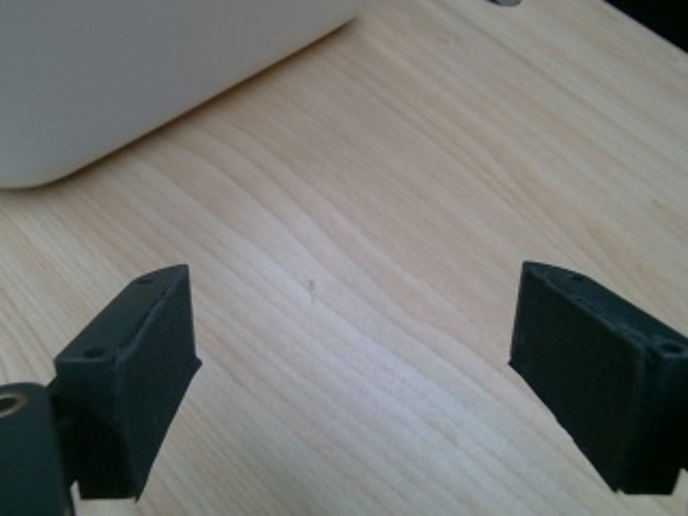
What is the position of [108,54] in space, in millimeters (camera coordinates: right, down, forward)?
(-74, -64, 142)

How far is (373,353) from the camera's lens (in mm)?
179

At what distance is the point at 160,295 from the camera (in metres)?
0.08

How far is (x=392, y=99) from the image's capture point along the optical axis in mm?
255

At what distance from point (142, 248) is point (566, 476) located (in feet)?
0.59

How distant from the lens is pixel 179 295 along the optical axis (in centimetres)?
8.8

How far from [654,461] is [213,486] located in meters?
0.12

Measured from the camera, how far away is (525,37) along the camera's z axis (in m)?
0.33

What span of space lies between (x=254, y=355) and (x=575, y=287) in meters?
0.11

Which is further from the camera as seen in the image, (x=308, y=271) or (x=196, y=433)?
(x=308, y=271)

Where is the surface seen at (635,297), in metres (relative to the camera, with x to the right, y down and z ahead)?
(0.138, 0.019, 0.231)

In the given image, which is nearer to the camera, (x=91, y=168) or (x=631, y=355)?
(x=631, y=355)

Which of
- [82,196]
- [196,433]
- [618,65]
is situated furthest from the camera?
[618,65]

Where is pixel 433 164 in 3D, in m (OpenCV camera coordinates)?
(0.044, -0.047, 0.239)

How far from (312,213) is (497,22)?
22.4cm

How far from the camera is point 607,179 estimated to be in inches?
10.71

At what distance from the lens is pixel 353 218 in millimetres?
207

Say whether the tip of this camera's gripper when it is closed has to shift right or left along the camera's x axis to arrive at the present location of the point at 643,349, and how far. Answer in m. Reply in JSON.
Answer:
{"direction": "right", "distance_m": 0.042}

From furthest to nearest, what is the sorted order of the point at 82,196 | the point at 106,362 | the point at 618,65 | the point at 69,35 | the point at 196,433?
the point at 618,65 > the point at 82,196 > the point at 196,433 > the point at 69,35 > the point at 106,362

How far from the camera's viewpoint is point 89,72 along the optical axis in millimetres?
140

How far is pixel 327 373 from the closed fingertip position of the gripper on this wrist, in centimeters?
6.8

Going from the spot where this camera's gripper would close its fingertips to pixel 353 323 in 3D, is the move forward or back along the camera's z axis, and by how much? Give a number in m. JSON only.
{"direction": "forward", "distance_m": 0.070}

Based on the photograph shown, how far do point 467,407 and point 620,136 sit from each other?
0.21 metres

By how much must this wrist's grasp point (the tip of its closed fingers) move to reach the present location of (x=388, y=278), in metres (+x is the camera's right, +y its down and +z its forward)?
(0.017, 0.002, 0.084)

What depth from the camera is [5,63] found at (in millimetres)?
120
